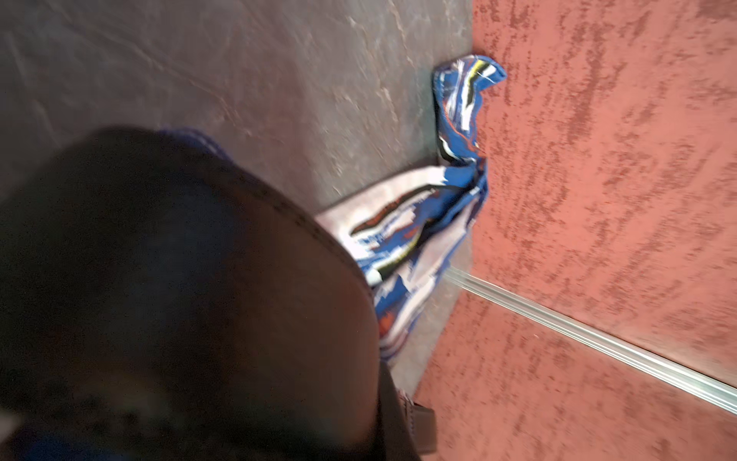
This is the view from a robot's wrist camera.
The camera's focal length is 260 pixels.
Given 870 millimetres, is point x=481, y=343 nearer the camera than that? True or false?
True.
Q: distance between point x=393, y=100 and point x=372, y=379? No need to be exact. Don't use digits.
One hundred ninety-five millimetres.
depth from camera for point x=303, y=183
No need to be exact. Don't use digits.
One hundred sixty-one millimetres.
